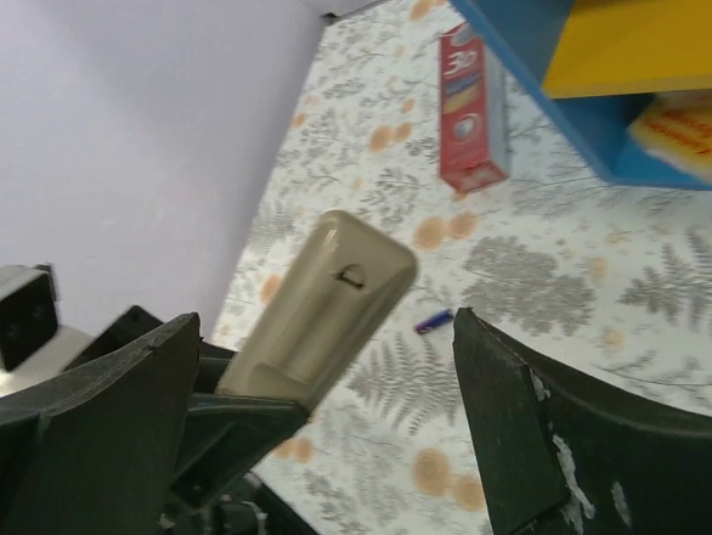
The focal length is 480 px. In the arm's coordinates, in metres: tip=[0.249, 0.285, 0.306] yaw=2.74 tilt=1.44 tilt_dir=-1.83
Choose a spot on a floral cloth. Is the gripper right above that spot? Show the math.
Floral cloth: at (595, 271)
Spot straight below the gripper: (647, 433)
Offset right in the picture ≈ -0.001 m
Offset up in the picture ≈ 0.123 m
Picture right, in the arm's axes = (cos(yaw), sin(yaw)) = (cos(2.74), sin(2.74)) = (-0.920, 0.391)
Picture up, in the arm's axes = (-sin(yaw), cos(yaw)) = (-0.391, -0.920)
Move = offset right × picture right + offset up × picture up = -0.001 × (-0.920, 0.391) + 0.123 × (-0.391, -0.920) = (-0.047, -0.114) m
Target = tip + move = (0.249, 0.285) + (-0.047, -0.114) = (0.202, 0.171) m
Distance to move = √((-0.047)² + (-0.114)²) = 0.123 m
Lined up (within 0.02 m)? 0.123 ≥ 0.02, so no
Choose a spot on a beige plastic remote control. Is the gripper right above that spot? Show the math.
Beige plastic remote control: at (350, 274)
Spot straight below the gripper: (647, 433)
Offset right in the picture ≈ -0.022 m
Offset up in the picture ≈ 0.039 m
Picture right, in the arm's axes = (cos(yaw), sin(yaw)) = (cos(2.74), sin(2.74)) = (-0.920, 0.391)
Picture up, in the arm's axes = (-sin(yaw), cos(yaw)) = (-0.391, -0.920)
Move = offset right × picture right + offset up × picture up = -0.022 × (-0.920, 0.391) + 0.039 × (-0.391, -0.920) = (0.005, -0.044) m
Target = tip + move = (0.249, 0.285) + (0.005, -0.044) = (0.254, 0.241) m
Distance to move = √(0.005² + (-0.044)²) = 0.044 m
Lined up (within 0.02 m)? 0.044 ≥ 0.02, so no
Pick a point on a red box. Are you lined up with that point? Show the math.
Red box: at (472, 152)
Spot straight below the gripper: (647, 433)
Offset right in the picture ≈ -0.062 m
Offset up in the picture ≈ 0.259 m
Picture right, in the arm's axes = (cos(yaw), sin(yaw)) = (cos(2.74), sin(2.74)) = (-0.920, 0.391)
Picture up, in the arm's axes = (-sin(yaw), cos(yaw)) = (-0.391, -0.920)
Move = offset right × picture right + offset up × picture up = -0.062 × (-0.920, 0.391) + 0.259 × (-0.391, -0.920) = (-0.044, -0.263) m
Target = tip + move = (0.249, 0.285) + (-0.044, -0.263) = (0.205, 0.022) m
Distance to move = √((-0.044)² + (-0.263)²) = 0.267 m
Lined up (within 0.02 m)? 0.267 ≥ 0.02, so no
